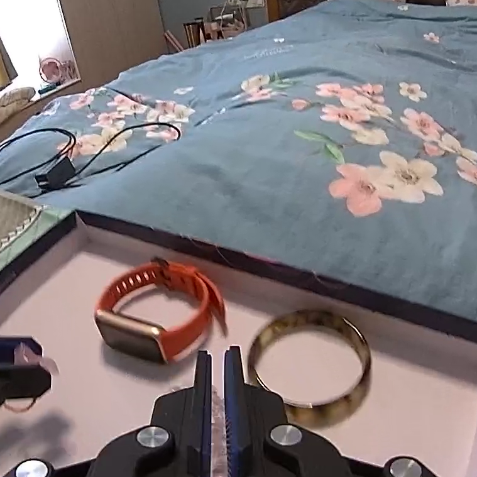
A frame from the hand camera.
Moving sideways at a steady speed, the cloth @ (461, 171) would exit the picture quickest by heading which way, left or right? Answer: right
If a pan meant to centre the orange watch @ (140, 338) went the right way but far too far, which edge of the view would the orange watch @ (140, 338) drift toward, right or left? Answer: right
